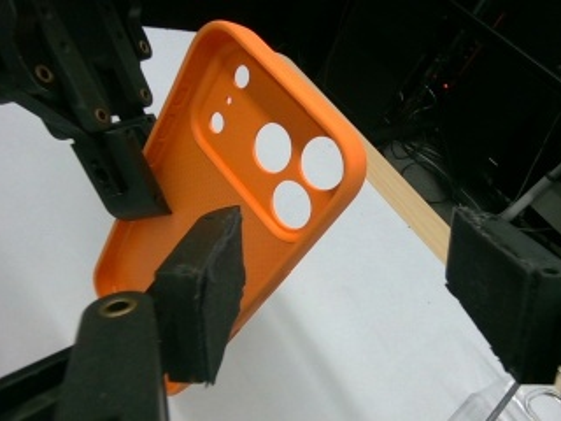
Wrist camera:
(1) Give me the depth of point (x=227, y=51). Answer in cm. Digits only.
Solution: 13.7
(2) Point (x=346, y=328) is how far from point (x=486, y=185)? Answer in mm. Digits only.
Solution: 1783
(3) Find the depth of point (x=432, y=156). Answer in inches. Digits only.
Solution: 76.1
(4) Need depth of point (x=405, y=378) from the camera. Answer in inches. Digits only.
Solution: 11.5
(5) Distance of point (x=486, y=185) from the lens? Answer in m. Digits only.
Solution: 1.790
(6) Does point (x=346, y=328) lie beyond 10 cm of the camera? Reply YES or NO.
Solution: YES
